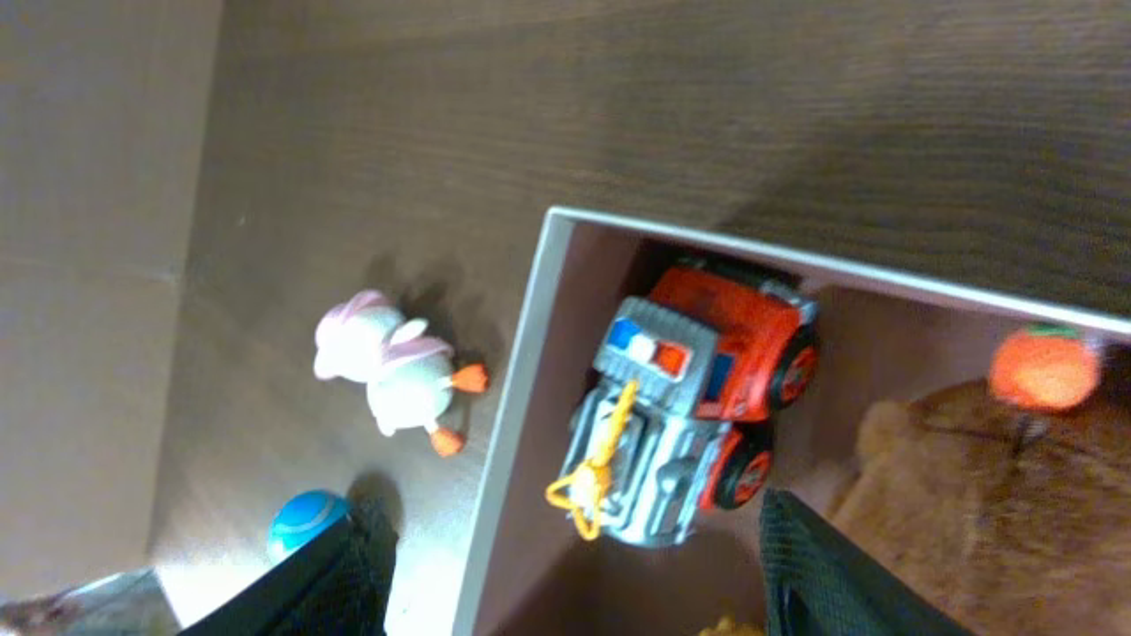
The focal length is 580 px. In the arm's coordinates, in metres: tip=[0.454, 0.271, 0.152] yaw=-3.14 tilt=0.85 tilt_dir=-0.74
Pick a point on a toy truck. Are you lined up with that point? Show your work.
Toy truck: pixel (709, 343)
Where the gripper would land if lowered vertically: (833, 444)
Offset right in the image ≈ -0.018 m
Offset up in the image ≈ 0.035 m
Image right, in the arm's axes = (cos(yaw), sin(yaw)) = (cos(-3.14), sin(-3.14)) = (-1.000, -0.002)
Image up, in the arm's axes = (-sin(yaw), cos(yaw)) = (0.002, -1.000)
Move = offset right × image right + offset up × image up = -0.018 × (-1.000, -0.002) + 0.035 × (0.002, -1.000) = (0.018, -0.035) m
Target = tip + move = (0.454, 0.271) + (0.018, -0.035) = (0.472, 0.236) m
Length of the move = √(0.018² + (-0.035)²) = 0.039 m
Lined up (within 0.02 m)? 0.039 ≥ 0.02, so no
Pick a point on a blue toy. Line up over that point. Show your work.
Blue toy: pixel (315, 509)
Where the gripper would land if lowered vertically: (833, 444)
Offset right in the image ≈ -0.332 m
Offset up in the image ≈ -0.070 m
Image right, in the arm's axes = (cos(yaw), sin(yaw)) = (cos(-3.14), sin(-3.14)) = (-1.000, -0.002)
Image up, in the arm's axes = (-sin(yaw), cos(yaw)) = (0.002, -1.000)
Move = offset right × image right + offset up × image up = -0.332 × (-1.000, -0.002) + (-0.070) × (0.002, -1.000) = (0.332, 0.071) m
Target = tip + move = (0.454, 0.271) + (0.332, 0.071) = (0.786, 0.342) m
Length of the move = √(0.332² + 0.071²) = 0.340 m
Lined up already (within 0.02 m)? 0.340 ≥ 0.02, so no
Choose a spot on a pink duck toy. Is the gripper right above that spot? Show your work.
Pink duck toy: pixel (379, 352)
Where the gripper would land if lowered vertically: (833, 444)
Offset right in the image ≈ -0.256 m
Offset up in the image ≈ 0.038 m
Image right, in the arm's axes = (cos(yaw), sin(yaw)) = (cos(-3.14), sin(-3.14)) = (-1.000, -0.002)
Image up, in the arm's axes = (-sin(yaw), cos(yaw)) = (0.002, -1.000)
Move = offset right × image right + offset up × image up = -0.256 × (-1.000, -0.002) + 0.038 × (0.002, -1.000) = (0.256, -0.037) m
Target = tip + move = (0.454, 0.271) + (0.256, -0.037) = (0.710, 0.234) m
Length of the move = √(0.256² + (-0.037)²) = 0.259 m
Lined up (within 0.02 m)? 0.259 ≥ 0.02, so no
